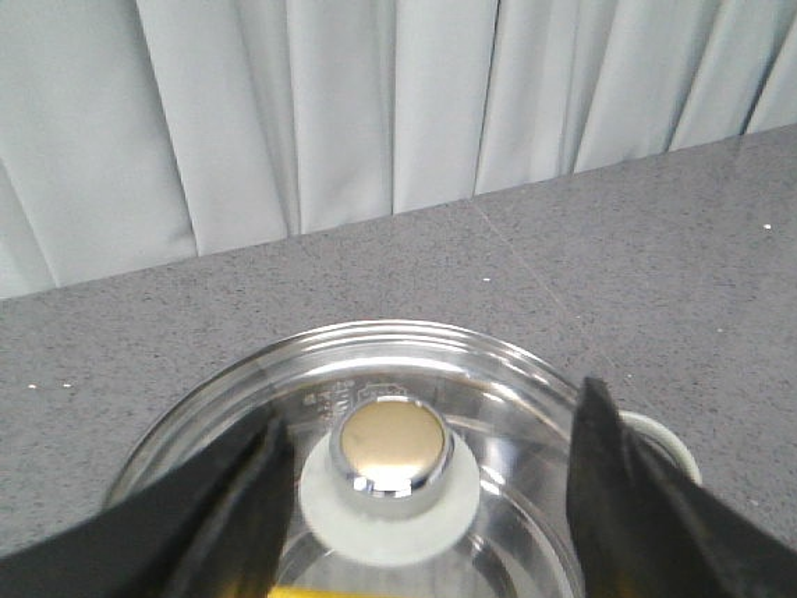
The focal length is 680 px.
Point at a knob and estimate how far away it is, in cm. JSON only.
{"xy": [393, 449], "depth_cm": 24.1}
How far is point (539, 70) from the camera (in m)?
0.655
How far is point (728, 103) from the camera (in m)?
0.810
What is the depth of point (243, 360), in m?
0.350
